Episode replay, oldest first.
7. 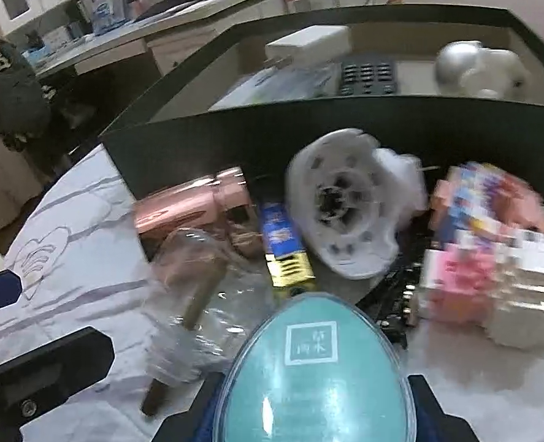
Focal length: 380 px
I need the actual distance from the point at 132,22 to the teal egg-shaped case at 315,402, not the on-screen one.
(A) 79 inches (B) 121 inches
A
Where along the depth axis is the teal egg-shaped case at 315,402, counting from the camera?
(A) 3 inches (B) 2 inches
A
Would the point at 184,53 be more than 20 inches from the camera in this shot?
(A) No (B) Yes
B
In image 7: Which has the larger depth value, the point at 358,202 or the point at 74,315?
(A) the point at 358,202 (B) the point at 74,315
B
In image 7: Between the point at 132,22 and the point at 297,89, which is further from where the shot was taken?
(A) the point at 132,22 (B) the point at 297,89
A
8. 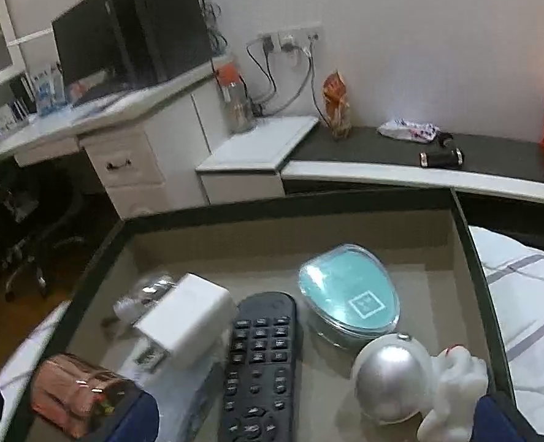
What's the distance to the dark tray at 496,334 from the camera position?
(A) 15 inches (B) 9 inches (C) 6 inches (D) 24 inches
C
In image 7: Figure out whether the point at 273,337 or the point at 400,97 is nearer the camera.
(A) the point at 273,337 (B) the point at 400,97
A
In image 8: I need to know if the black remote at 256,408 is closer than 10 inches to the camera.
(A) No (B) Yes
B
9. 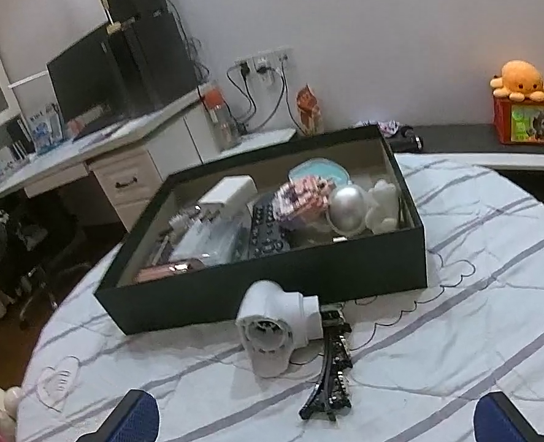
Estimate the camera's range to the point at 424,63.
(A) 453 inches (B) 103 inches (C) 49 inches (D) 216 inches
C
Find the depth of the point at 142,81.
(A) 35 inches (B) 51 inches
B
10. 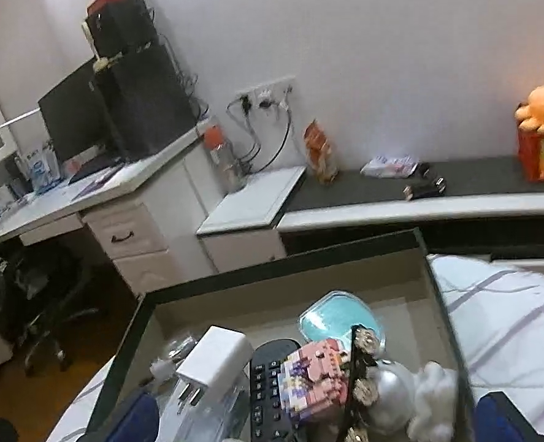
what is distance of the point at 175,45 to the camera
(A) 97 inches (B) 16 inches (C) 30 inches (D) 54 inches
D
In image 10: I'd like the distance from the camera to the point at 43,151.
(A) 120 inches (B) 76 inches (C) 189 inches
B
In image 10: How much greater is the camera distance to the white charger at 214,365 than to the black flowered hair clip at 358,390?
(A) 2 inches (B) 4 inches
A
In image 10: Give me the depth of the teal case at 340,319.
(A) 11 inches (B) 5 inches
A
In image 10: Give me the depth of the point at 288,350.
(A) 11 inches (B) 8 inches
A
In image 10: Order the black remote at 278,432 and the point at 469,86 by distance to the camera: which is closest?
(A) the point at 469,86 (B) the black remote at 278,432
B
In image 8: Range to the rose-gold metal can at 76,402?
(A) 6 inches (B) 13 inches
A
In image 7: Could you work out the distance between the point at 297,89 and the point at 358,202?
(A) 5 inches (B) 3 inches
A
